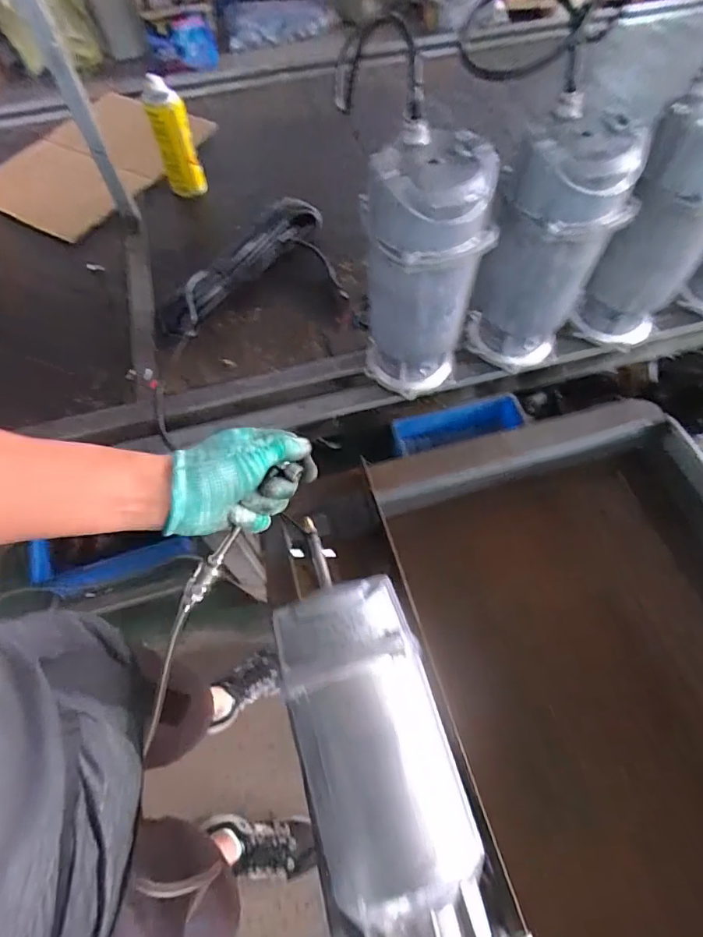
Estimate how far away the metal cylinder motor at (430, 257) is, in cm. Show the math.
Endpoints: (421, 118), (414, 397)
Actual span ~ 34.3 cm
Span in the image = sqrt((421 - 414)**2 + (397 - 118)**2) = 279 px
Focal length ~ 480 px
Depth = focal length * actual span / span in the image = 480 * 34.3 / 279 = 59.0 cm
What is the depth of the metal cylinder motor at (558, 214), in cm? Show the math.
Endpoints: (614, 113), (489, 363)
Actual span ~ 35.3 cm
Span in the image = sqrt((614 - 489)**2 + (363 - 113)**2) = 280 px
Depth = focal length * actual span / span in the image = 480 * 35.3 / 280 = 60.5 cm
